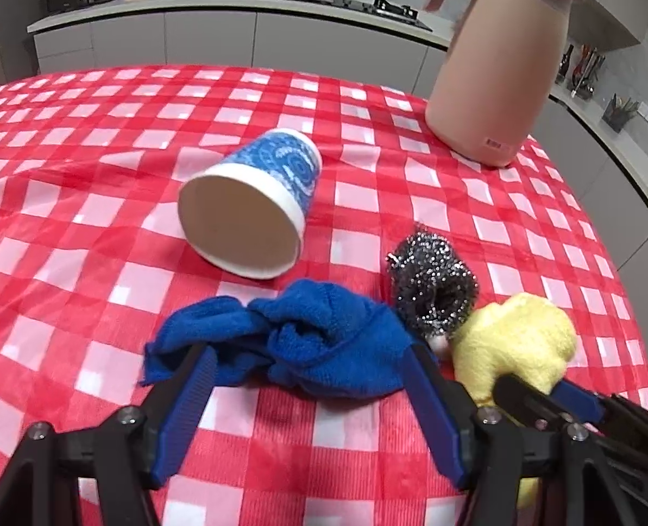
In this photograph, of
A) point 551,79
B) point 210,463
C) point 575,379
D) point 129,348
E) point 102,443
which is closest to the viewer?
point 102,443

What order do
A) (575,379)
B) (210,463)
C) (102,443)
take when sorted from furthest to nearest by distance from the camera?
1. (575,379)
2. (210,463)
3. (102,443)

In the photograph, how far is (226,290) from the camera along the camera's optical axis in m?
0.189

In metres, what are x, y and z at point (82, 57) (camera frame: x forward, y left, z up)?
(1.153, 1.257, 1.098)

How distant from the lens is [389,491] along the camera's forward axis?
0.136m

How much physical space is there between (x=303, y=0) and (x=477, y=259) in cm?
152.9

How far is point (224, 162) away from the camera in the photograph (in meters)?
0.166

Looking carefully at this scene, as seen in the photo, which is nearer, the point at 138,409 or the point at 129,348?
the point at 138,409

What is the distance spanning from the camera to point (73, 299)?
0.527 feet

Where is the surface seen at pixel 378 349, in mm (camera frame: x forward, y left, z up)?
(147, -25, -39)

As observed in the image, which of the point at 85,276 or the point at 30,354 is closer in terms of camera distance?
the point at 30,354

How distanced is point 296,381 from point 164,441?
0.277 ft

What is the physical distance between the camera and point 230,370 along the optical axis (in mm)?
153

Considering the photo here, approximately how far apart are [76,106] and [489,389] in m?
0.489

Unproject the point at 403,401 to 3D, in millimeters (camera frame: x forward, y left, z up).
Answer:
(168, -45, -76)

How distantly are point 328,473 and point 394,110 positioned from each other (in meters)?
0.394

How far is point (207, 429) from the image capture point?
14.0cm

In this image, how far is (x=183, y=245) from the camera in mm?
202

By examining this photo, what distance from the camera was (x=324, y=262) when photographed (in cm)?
21.5

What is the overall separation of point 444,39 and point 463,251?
4.859 ft

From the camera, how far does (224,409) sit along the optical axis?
148mm

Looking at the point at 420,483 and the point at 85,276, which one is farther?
the point at 85,276

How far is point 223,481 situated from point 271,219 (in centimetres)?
13.1
